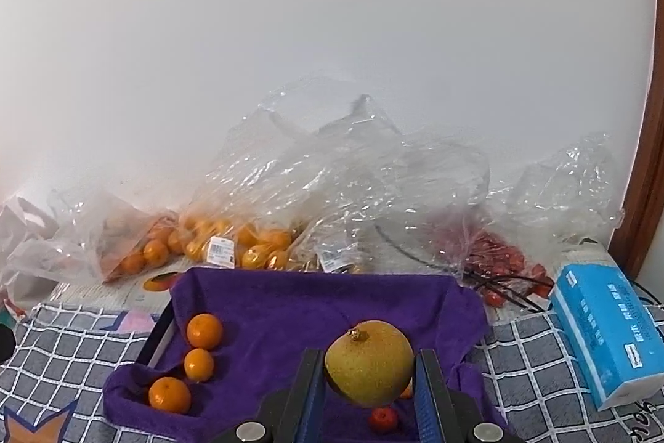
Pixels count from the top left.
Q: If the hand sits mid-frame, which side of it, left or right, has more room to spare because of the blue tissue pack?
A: left
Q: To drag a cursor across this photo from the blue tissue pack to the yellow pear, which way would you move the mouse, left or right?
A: left
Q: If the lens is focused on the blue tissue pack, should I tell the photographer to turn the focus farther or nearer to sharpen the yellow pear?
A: nearer
